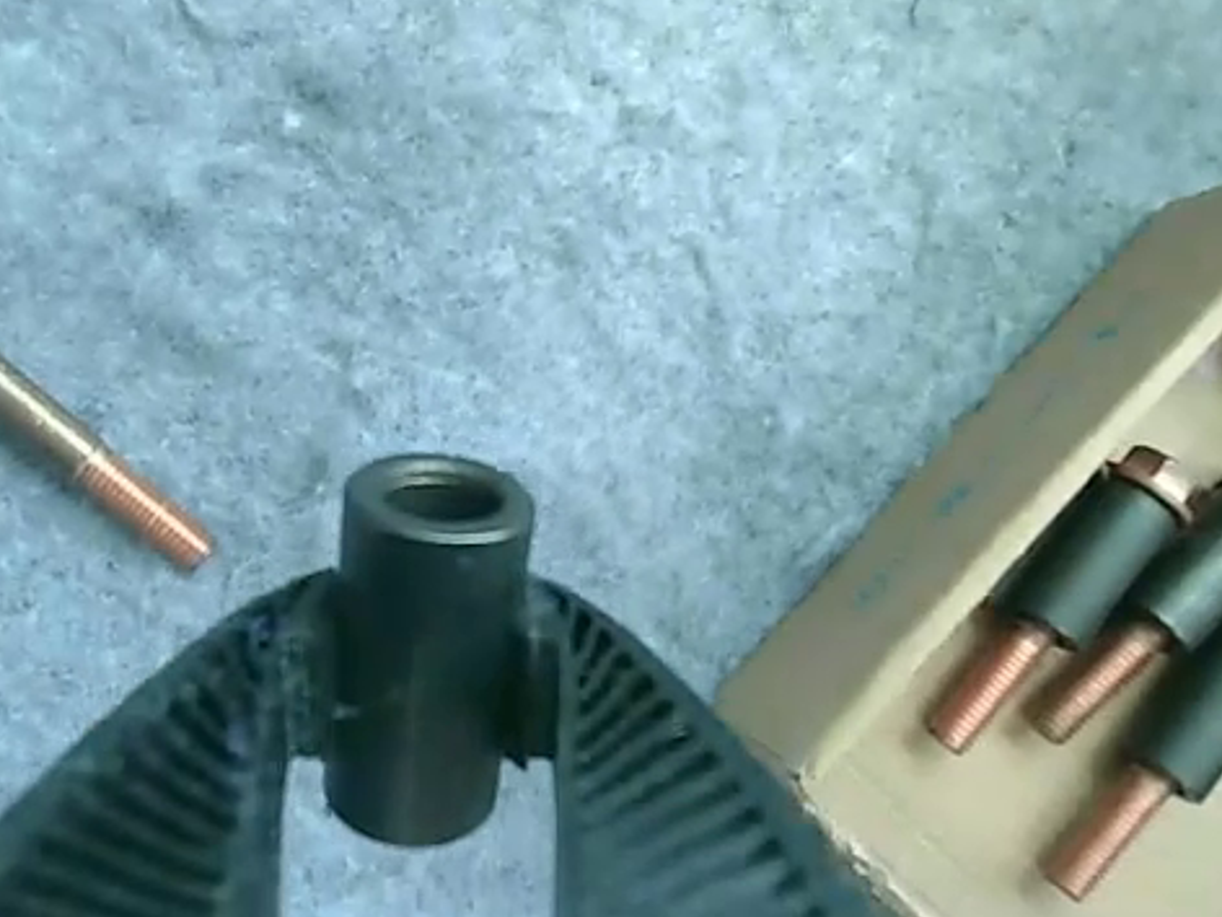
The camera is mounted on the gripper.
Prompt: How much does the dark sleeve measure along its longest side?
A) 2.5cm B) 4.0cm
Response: B

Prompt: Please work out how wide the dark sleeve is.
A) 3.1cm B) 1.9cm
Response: B

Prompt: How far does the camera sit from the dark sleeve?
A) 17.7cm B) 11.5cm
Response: B

